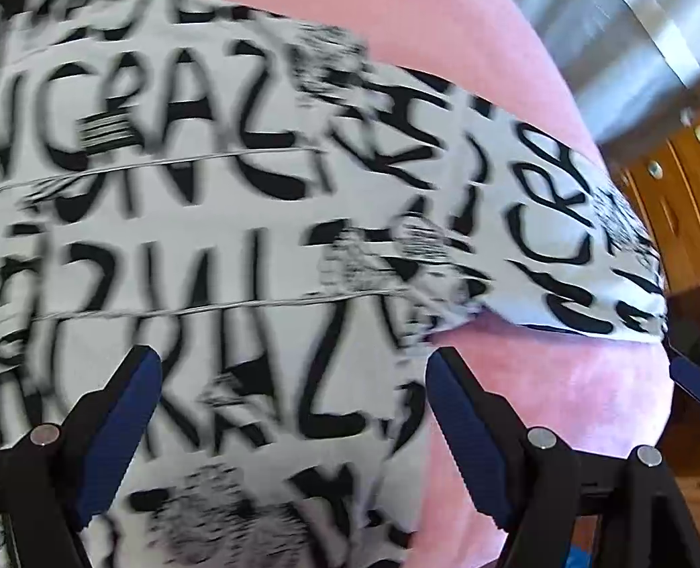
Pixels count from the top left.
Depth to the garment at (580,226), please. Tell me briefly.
From the lens, the garment at (580,226) is about 0.353 metres away.
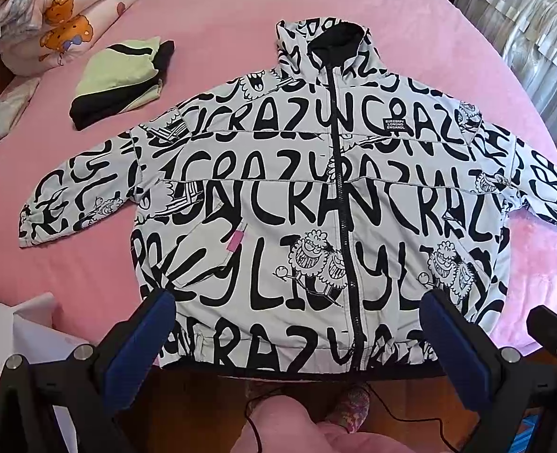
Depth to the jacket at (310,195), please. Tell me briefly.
From the lens, the jacket at (310,195) is about 0.449 metres away.
